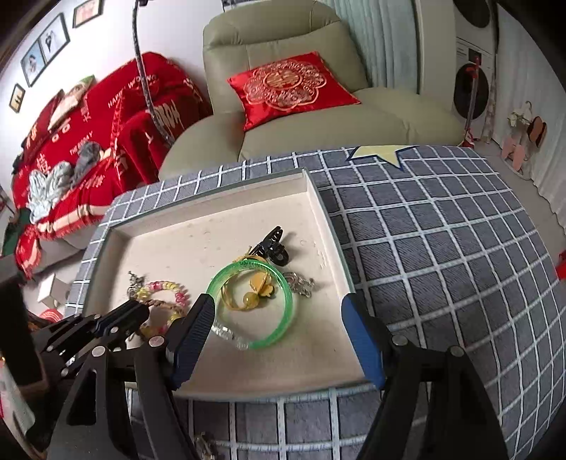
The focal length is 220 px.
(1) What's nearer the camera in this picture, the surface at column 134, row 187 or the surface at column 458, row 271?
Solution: surface at column 458, row 271
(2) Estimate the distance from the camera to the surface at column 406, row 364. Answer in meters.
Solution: 0.059
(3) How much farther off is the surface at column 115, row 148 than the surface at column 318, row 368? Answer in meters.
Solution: 0.452
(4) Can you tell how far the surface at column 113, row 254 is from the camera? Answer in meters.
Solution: 0.249
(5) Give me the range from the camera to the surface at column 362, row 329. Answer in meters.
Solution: 0.085
